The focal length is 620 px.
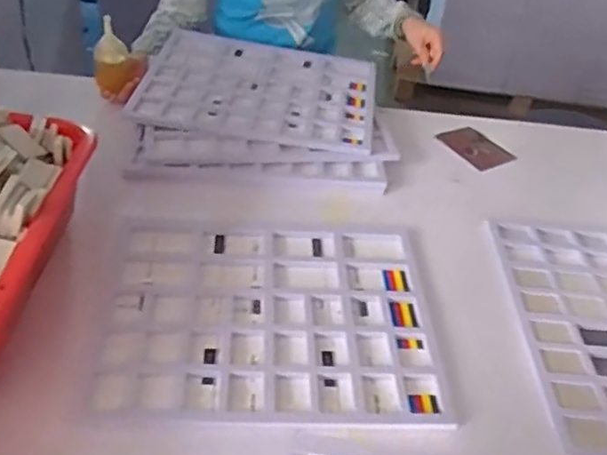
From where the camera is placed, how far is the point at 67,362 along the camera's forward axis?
2.390ft

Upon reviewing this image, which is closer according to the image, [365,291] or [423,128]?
[365,291]

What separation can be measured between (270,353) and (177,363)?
112 millimetres

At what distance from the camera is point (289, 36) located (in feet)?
4.307

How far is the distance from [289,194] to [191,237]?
0.173m

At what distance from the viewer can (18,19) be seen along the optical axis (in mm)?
1620

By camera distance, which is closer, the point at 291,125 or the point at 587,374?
the point at 587,374

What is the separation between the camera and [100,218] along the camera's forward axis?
933mm

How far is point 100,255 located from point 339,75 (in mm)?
601

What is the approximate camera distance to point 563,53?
2.466 m

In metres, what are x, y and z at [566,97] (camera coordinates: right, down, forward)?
(1.086, -0.537, 2.566)

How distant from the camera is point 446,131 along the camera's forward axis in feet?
3.876

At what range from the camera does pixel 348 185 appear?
3.339ft

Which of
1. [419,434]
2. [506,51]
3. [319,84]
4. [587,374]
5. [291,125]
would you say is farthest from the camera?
[506,51]

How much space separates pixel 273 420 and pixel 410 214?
1.411ft

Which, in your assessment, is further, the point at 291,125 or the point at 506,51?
the point at 506,51

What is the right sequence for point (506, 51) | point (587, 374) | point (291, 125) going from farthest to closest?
point (506, 51) > point (291, 125) > point (587, 374)

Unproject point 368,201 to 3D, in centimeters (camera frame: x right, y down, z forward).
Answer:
(10.4, -4.2, 99.8)

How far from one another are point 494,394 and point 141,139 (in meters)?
0.671

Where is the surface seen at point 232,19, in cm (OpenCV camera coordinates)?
(-15.5, -45.2, 136.8)

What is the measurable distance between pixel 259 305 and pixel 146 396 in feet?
0.626

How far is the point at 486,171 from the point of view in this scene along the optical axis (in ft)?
3.661

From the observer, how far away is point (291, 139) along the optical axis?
3.479 feet
